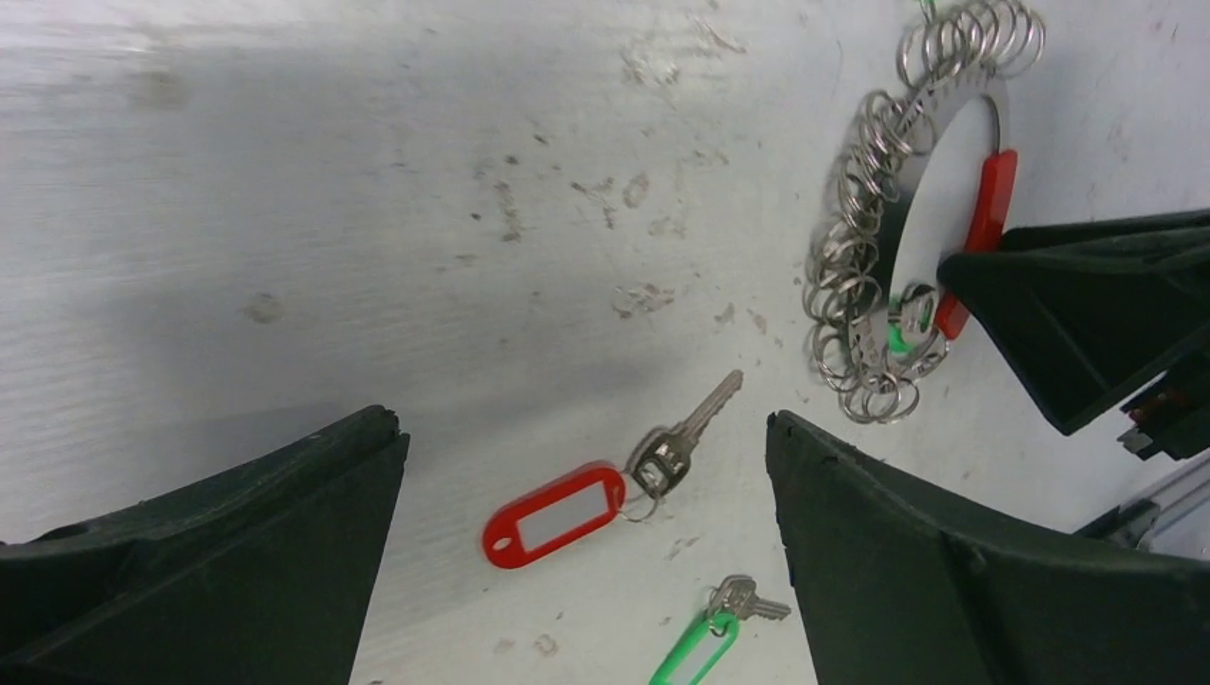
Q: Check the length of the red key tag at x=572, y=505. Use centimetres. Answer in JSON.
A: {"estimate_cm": 4.9}
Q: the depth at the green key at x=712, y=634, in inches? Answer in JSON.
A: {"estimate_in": 9.7}
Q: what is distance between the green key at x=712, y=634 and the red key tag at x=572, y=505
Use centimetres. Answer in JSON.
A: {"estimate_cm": 9.7}
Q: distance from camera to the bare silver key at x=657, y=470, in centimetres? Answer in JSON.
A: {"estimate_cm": 21.1}
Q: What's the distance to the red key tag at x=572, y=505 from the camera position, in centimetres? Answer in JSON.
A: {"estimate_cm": 19.6}
